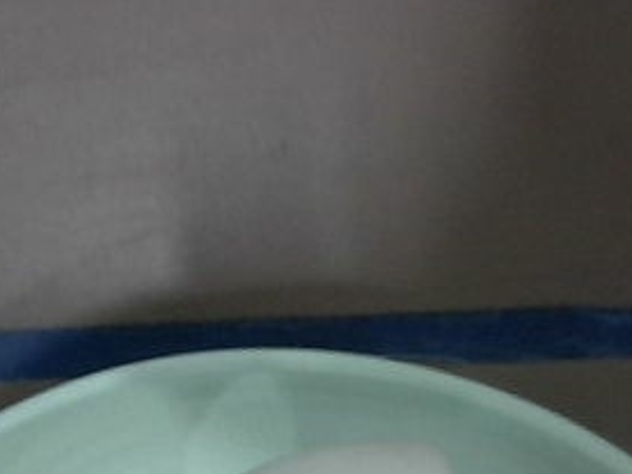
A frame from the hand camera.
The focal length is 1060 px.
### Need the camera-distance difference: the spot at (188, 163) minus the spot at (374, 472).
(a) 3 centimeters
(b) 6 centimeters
a

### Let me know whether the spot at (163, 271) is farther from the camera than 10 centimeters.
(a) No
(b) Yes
b

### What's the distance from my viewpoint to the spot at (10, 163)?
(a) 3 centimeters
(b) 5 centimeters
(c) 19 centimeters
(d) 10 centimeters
c

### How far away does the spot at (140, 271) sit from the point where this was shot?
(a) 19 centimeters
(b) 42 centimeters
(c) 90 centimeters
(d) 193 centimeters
a

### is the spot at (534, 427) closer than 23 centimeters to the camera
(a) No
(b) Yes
b

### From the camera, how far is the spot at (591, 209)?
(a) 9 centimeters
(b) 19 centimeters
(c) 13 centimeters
b

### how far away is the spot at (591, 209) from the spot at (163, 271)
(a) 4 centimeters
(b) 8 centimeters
b

